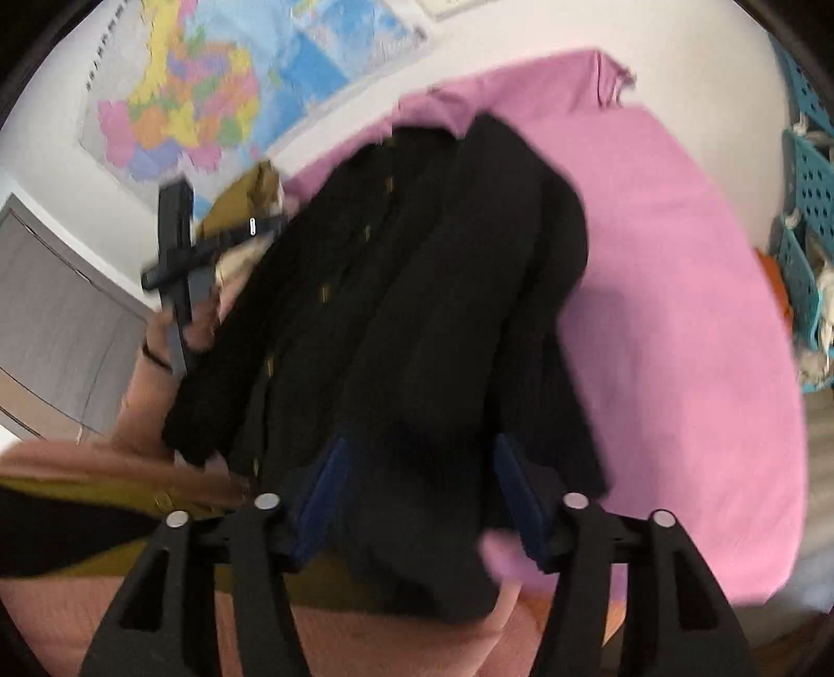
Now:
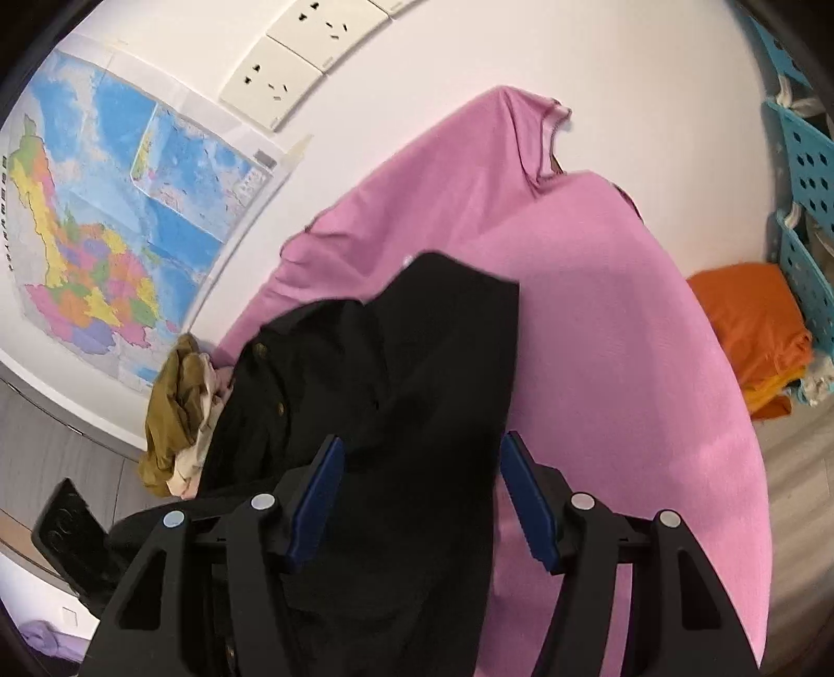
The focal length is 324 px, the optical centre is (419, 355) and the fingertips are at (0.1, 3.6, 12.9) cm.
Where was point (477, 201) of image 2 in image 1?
[561, 106]
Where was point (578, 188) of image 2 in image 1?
[633, 109]
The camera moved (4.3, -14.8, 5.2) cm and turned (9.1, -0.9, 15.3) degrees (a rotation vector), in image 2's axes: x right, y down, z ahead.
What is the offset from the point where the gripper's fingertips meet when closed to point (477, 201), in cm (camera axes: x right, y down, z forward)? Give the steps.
Match in image 1: (561, 106)
Lens distortion: too large to triangulate
Estimated depth: about 30.1 cm
Right of the camera: about 6.0 cm
Down from the camera: about -15.7 cm
From the fingertips = (right, down, depth) - fingertips = (6.0, -15.7, 30.1) - (0.1, 3.6, 12.9) = (5.9, -19.3, 17.2) cm
If I closed now, would that point be between the fingertips? no
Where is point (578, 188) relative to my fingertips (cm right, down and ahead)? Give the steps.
Match in image 1: (633, 109)
Lens distortion: too large to triangulate
Estimated depth: about 19.1 cm
Right of the camera: about 11.5 cm
Down from the camera: about -12.1 cm
From the fingertips = (right, down, depth) - fingertips = (11.5, -12.1, 19.1) - (0.1, 3.6, 12.9) = (11.4, -15.7, 6.2) cm
If I closed now, would that point be between the fingertips? no
